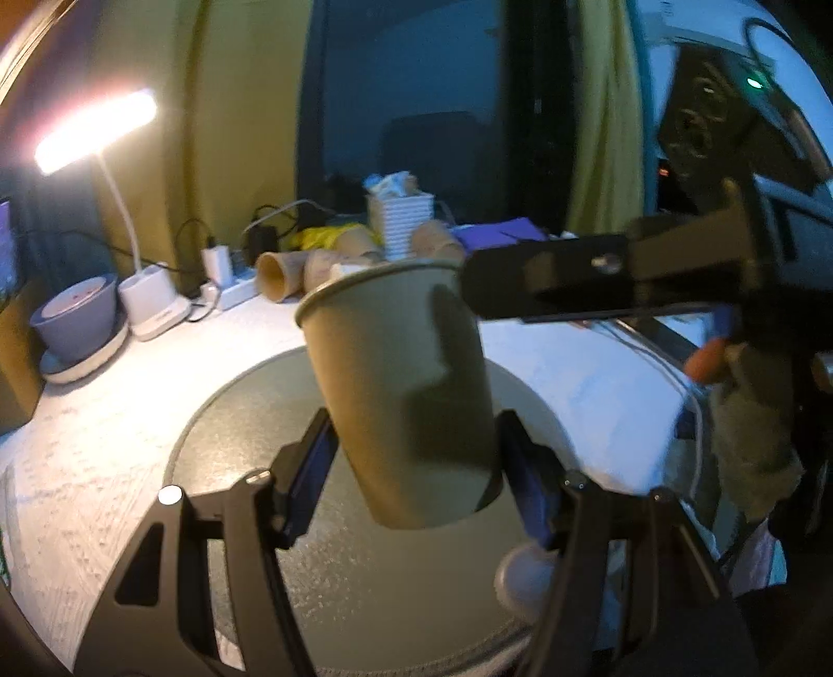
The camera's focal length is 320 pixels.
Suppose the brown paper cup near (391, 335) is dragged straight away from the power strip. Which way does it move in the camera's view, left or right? Right
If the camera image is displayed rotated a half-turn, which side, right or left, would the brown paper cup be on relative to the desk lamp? Left
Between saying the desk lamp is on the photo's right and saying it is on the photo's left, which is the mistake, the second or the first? The first
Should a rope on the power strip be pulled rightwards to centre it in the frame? Yes
